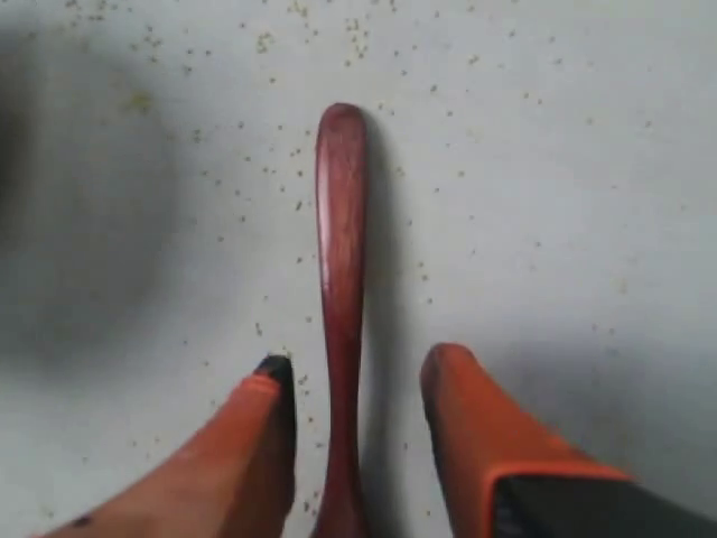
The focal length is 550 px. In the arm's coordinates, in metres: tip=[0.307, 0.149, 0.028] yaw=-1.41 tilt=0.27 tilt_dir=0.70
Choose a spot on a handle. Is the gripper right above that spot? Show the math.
Handle: at (340, 280)
Going straight down, the gripper lands at: (380, 343)
Gap right in the picture: about -0.011 m
Gap up in the picture: about 0.021 m
Picture right, in the arm's axes = (cos(yaw), sin(yaw)) = (cos(-1.41), sin(-1.41)) = (0.160, -0.987)
Picture up, in the arm's axes = (-sin(yaw), cos(yaw)) = (0.987, 0.160)
Move = gap right * picture right + gap up * picture up = -0.011 * (0.160, -0.987) + 0.021 * (0.987, 0.160) = (0.019, 0.014) m
Goal = tip + move = (0.307, 0.149) + (0.019, 0.014) = (0.326, 0.163) m
Distance to move = sqrt(0.019^2 + 0.014^2) = 0.024 m
Lined up (within 0.02 m)? 0.024 >= 0.02, so no
